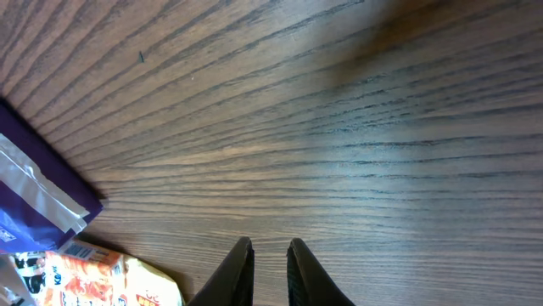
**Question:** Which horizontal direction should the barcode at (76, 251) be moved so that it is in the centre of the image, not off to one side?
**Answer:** right

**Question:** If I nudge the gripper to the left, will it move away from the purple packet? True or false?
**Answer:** false

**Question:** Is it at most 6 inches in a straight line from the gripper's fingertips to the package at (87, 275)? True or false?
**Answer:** false

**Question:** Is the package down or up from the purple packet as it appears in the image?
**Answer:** down

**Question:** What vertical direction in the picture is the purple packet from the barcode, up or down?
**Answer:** up

